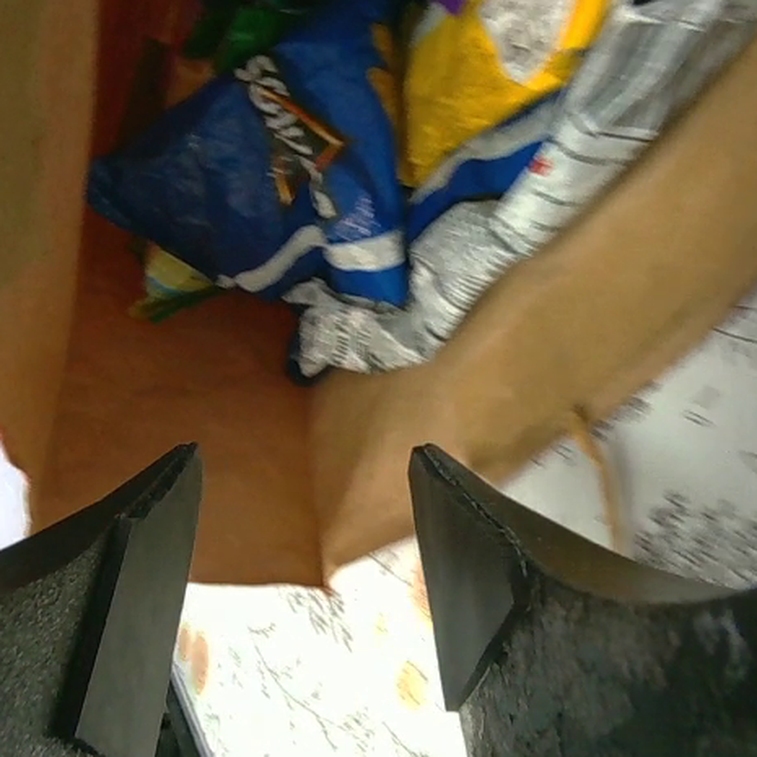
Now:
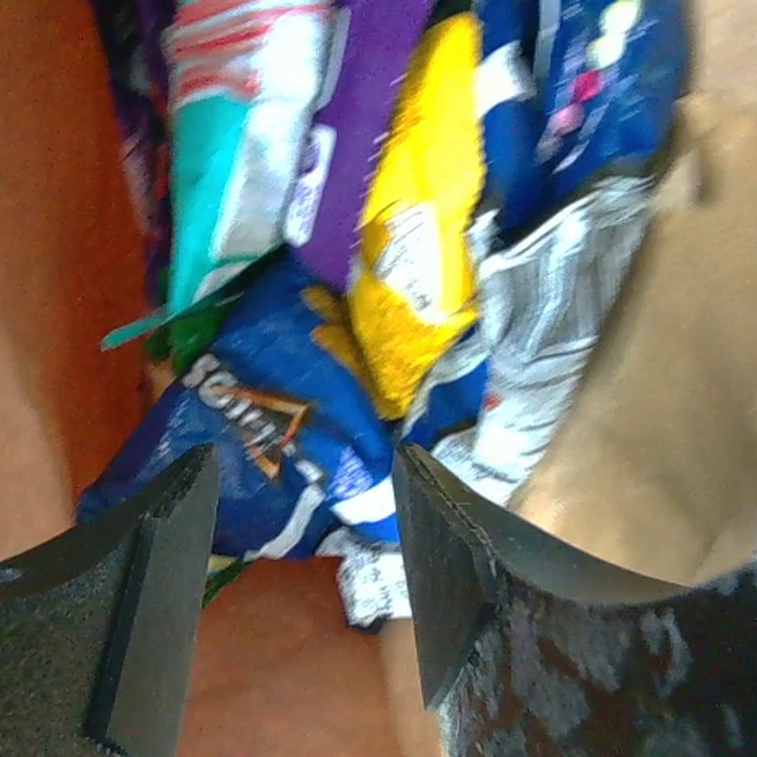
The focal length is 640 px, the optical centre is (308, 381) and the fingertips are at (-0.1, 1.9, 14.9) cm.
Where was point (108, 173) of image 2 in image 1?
out of view
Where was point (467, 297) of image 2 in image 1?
[578, 49]
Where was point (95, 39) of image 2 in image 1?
out of view
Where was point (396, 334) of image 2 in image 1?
[467, 85]
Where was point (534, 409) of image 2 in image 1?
[572, 184]
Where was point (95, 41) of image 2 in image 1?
out of view
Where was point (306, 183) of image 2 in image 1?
out of view
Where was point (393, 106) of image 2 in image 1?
out of view
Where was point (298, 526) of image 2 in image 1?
[280, 267]
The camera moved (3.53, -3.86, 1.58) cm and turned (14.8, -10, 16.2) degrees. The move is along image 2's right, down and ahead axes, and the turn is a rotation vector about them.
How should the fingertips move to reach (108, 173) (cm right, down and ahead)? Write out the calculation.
Match in image 1: out of view, so can't triangulate
Depth ≈ 23.0 cm
Right of the camera ≈ -7.3 cm
Down from the camera ≈ -7.6 cm
Offset = (right, down, depth) - fingertips = (-7.3, -7.6, 23.0) - (-0.1, 1.9, 14.9) = (-7.2, -9.5, 8.1) cm
Would the fingertips close on that exact spot? no
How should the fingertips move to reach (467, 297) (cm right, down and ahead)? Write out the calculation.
Match in image 1: (578, 49)
Lens distortion: small
Without the rotation = (578, 49) rotated by (-14.8, 10, -16.2) degrees = (600, 147)
Disparity in y = 147 - 297 = -150 px
Pixels from centre = 147 - 381 = -234 px
Depth = (focal length × move down - pixels from centre × move ahead) / disparity = (640 × (-3.86) - (-234) × 1.58) / (-150) = (-2470.4 - (-369.72)) / (-150) = -2100.68 / (-150) = 14.0 cm
Right of the camera = (x - centre x) × depth / focal length = (467 - 308) × 14.0 / 640 = 3.5 cm
Down from the camera = (y - centre y) × depth / focal length = (297 - 381) × 14.0 / 640 = -1.8 cm
Offset = (right, down, depth) - fingertips = (3.5, -1.8, 14.0) - (-0.1, 1.9, 14.9) = (3.6, -3.7, -0.9) cm
Would the fingertips close on that exact spot? no
